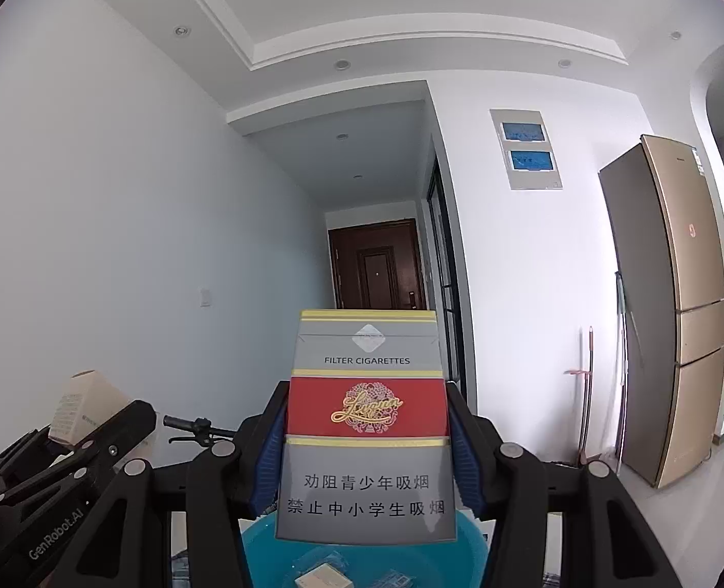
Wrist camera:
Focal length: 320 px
### The point at x=328, y=203: less than 5 meters from camera?
yes

### Has the point at x=415, y=233 got more than 6 meters of space between it and the camera?
no

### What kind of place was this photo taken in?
It looks like the inside of a home with white walls and a short hallway leading to a door.

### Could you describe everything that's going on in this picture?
A black gripper with blue pads holds a grey and red cigarette pack upright above a blue basin with a few small items in it. Behind it are white walls, a dark brown door at the end of a hallway, and a tall gold-coloured refrigerator on the right. A handlebar and a pale box can be seen on the left.

### Say which is more distant from the camera: the cigarette pack at pixel x=368, y=426 or the point at x=580, y=416.
the point at x=580, y=416

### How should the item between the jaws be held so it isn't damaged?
Grip its sides gently, without crushing it.

